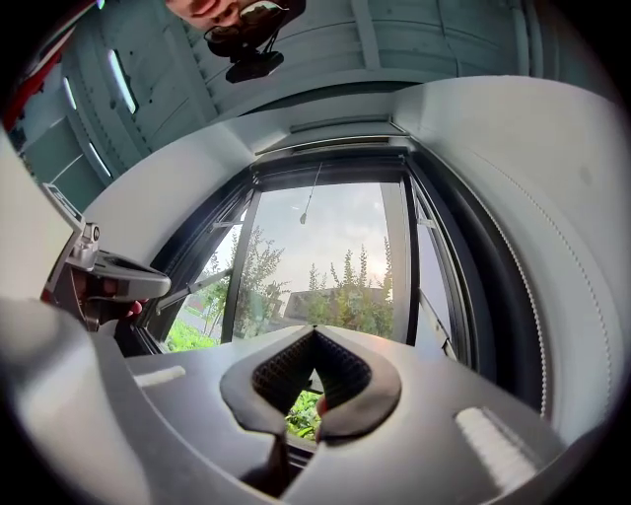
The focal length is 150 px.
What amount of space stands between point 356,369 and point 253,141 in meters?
0.94

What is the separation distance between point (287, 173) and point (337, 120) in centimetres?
71.8

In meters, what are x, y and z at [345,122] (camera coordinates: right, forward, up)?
(0.228, 0.864, 0.928)

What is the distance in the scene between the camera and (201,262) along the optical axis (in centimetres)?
47.4

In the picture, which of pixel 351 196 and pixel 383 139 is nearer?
pixel 351 196

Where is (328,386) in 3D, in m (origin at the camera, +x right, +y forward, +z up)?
(0.011, 0.086, -0.095)

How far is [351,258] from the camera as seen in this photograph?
503 mm

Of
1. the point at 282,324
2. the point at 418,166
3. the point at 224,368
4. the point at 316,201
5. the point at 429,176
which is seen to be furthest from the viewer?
the point at 316,201

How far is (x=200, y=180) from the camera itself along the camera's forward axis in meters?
0.44

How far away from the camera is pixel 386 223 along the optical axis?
50.0 cm

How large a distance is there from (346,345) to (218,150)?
739mm

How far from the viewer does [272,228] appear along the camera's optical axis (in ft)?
2.07

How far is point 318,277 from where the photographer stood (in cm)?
51.8

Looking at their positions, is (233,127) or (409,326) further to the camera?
(233,127)

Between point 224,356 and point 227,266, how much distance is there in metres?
0.61

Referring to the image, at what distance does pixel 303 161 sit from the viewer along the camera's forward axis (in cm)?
57.4

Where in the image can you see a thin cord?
(309, 201)

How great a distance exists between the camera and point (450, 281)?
0.24m
